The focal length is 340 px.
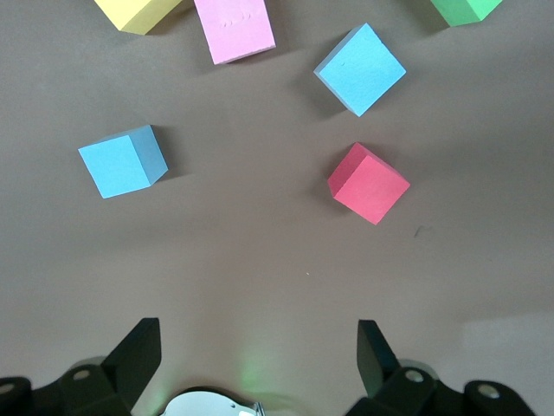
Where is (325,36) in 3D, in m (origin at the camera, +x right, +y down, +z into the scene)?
(0.050, -0.188, 0.359)

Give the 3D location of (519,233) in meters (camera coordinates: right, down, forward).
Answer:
(0.329, 0.030, 0.456)

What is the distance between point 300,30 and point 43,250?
450 millimetres

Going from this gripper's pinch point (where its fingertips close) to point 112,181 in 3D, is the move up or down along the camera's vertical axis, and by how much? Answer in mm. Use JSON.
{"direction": "up", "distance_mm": 95}

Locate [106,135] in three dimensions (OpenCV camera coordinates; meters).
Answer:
(-0.210, -0.092, 0.404)

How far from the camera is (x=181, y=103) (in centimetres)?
38.8

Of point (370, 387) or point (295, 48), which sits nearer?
point (370, 387)

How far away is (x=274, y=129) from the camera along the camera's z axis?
0.400 m

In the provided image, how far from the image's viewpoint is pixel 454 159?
41.4 cm

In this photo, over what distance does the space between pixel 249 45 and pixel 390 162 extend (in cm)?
21.8

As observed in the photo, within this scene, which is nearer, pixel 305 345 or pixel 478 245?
pixel 478 245

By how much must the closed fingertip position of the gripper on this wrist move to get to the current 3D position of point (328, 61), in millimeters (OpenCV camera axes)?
(57, -206, 157)

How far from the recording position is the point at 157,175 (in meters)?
0.387

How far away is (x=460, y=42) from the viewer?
36.0 cm

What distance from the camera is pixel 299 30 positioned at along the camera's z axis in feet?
1.171

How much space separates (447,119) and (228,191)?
0.918 ft

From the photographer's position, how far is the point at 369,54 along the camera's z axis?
310 millimetres

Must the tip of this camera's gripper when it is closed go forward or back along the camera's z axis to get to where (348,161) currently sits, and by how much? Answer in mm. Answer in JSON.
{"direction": "forward", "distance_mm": 227}

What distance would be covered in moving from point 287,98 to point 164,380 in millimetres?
510

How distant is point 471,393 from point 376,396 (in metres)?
0.029

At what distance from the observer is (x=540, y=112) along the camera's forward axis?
0.390 m

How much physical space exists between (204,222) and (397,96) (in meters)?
0.286

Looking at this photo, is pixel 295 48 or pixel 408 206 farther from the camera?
pixel 408 206

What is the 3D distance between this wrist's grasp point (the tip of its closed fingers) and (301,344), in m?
0.411

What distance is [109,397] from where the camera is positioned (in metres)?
0.088

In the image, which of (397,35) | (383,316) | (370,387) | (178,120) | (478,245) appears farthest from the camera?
(383,316)

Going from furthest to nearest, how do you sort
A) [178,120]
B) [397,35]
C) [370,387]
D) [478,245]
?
[478,245], [178,120], [397,35], [370,387]
